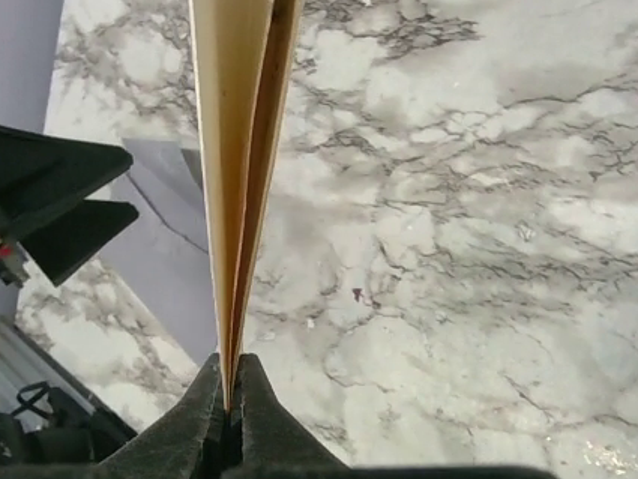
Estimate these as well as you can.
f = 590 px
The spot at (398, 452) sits thirty-seven centimetres from the camera.
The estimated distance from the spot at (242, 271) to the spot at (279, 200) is thirty-three centimetres.
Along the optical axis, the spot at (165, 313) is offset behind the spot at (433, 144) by sixteen centimetres.
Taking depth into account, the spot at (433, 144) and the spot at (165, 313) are twenty-nine centimetres apart.
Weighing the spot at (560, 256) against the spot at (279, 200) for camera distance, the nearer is the spot at (560, 256).
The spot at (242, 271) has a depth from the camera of twelve centimetres.
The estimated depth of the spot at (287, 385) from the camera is forty-three centimetres.
